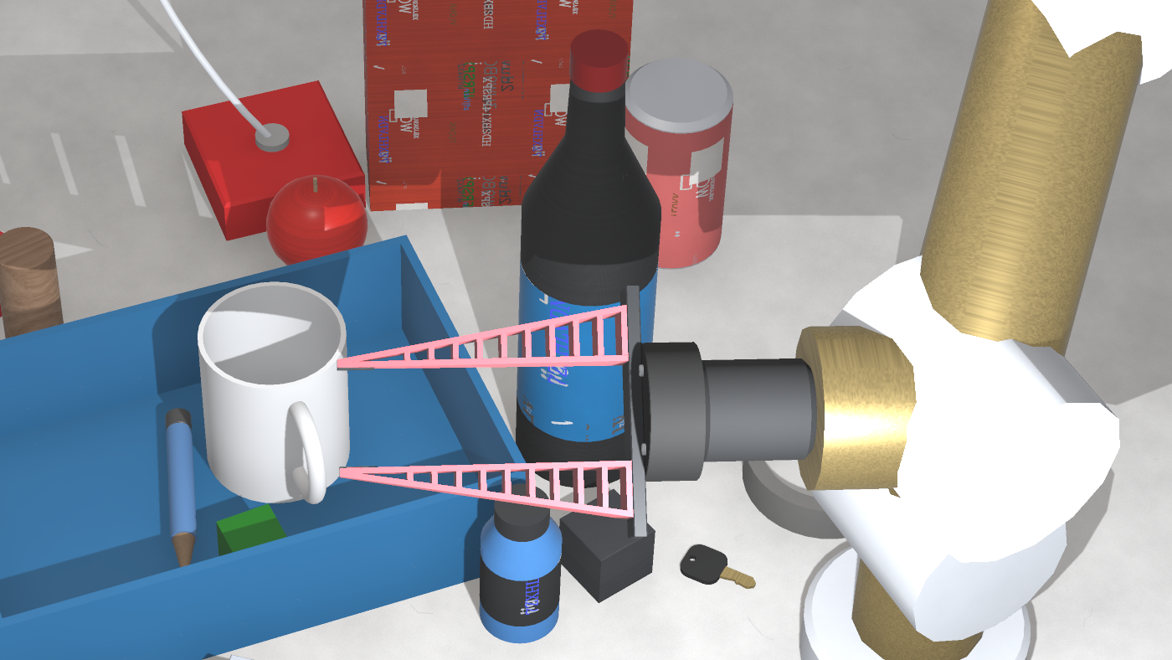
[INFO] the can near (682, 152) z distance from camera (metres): 1.84
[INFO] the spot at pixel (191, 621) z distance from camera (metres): 1.67
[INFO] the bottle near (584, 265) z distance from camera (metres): 1.66
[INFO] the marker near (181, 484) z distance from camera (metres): 1.76
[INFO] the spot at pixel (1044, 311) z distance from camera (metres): 1.33
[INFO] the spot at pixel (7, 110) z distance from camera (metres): 1.99
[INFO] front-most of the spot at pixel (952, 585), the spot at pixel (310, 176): spot at pixel (952, 585)
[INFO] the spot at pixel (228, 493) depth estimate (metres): 1.77
